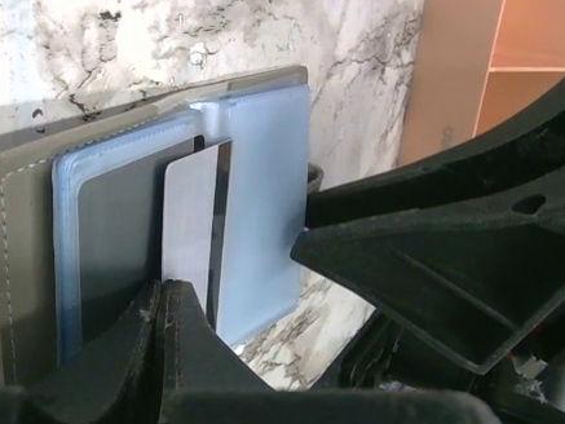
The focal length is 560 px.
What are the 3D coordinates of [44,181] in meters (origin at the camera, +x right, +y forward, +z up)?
(-0.050, 0.112, 0.006)

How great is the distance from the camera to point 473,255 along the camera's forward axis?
0.668 feet

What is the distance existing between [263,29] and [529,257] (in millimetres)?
117

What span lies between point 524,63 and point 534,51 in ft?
0.07

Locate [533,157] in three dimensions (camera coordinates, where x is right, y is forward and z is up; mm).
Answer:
(89, 220, 20)

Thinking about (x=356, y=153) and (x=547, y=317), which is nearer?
(x=547, y=317)

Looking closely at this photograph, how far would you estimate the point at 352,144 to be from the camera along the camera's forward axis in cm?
30.3

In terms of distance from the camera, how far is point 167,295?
12.7 cm

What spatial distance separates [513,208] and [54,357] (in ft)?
0.48

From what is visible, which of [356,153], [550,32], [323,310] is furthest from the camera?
[550,32]

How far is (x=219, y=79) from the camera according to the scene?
0.588 feet

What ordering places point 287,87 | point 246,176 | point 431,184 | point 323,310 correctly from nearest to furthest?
point 246,176 → point 287,87 → point 431,184 → point 323,310

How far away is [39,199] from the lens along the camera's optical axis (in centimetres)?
11.1

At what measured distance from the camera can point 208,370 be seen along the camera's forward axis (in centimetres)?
8.4

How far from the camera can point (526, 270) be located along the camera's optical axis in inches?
7.90

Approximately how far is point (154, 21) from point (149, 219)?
53mm

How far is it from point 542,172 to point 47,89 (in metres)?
0.18

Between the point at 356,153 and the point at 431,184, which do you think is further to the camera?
the point at 356,153

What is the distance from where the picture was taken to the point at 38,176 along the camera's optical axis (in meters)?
0.11

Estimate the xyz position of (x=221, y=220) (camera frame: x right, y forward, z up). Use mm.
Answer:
(-19, 172, -3)

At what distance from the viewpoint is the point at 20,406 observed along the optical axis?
0.03 metres

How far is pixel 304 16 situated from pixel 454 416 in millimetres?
204

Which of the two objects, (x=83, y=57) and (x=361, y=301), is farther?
(x=361, y=301)
